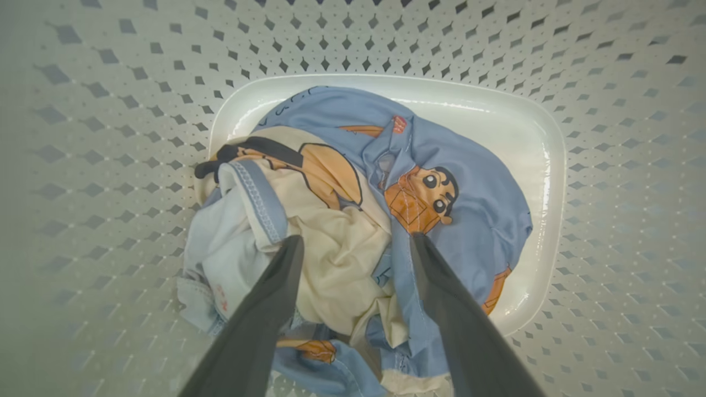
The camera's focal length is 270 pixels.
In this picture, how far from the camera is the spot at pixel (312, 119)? Approximately 5.8 inches.
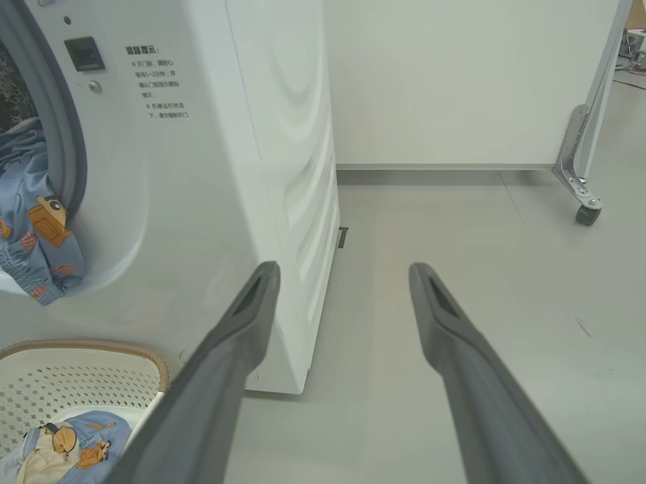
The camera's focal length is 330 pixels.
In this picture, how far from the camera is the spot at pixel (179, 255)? Approximately 12.2 inches.
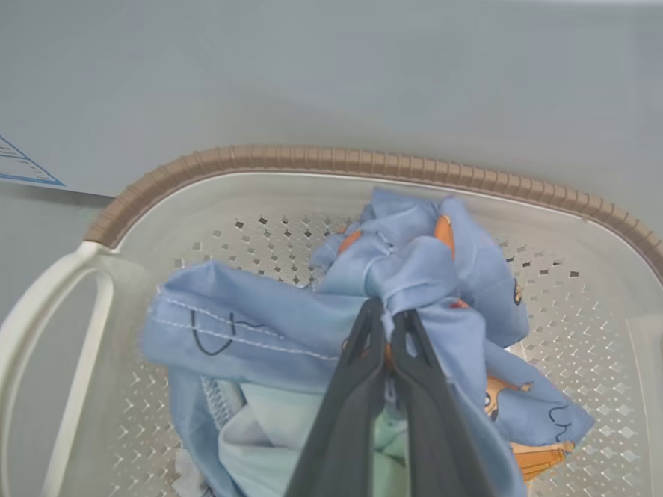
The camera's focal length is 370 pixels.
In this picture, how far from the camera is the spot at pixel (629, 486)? Approximately 6.5 inches.
